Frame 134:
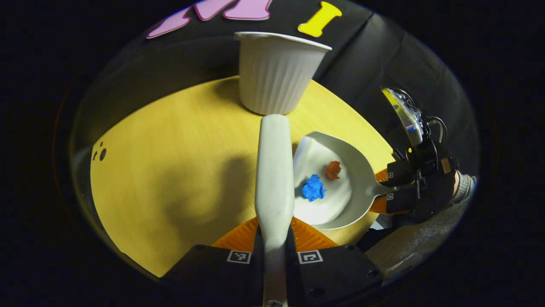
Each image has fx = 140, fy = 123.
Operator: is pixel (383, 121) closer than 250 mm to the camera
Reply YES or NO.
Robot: NO
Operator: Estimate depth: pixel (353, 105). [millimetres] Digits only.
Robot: 608
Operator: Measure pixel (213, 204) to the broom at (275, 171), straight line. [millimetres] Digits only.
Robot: 178
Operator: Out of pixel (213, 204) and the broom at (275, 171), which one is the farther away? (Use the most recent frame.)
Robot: pixel (213, 204)
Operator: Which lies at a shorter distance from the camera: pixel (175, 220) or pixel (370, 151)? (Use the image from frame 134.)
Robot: pixel (175, 220)
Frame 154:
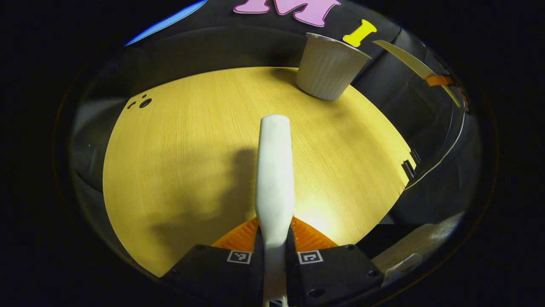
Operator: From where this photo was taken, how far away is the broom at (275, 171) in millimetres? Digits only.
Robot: 114
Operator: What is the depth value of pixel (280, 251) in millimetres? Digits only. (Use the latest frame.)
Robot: 86
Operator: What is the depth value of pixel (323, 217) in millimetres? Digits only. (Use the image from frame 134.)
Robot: 245
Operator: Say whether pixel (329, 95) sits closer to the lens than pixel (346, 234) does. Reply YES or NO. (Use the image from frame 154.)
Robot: NO
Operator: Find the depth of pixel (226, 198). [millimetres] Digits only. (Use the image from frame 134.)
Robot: 235
